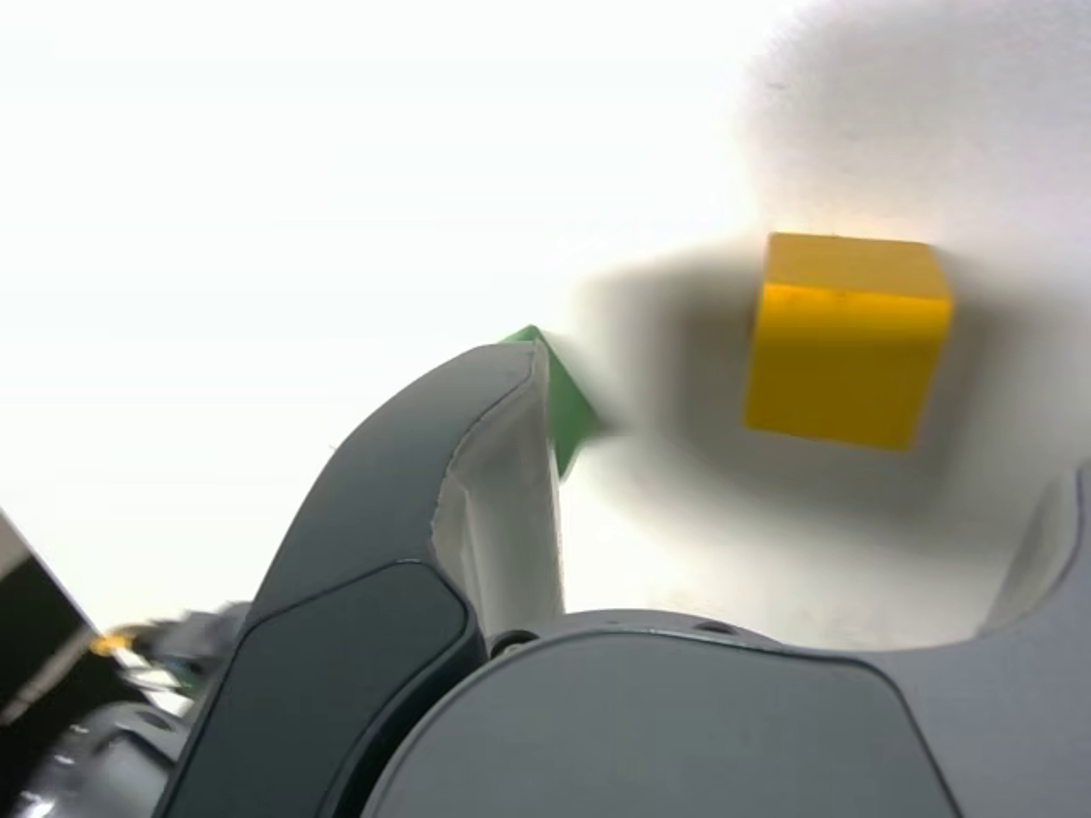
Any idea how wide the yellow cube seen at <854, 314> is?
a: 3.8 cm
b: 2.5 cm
a
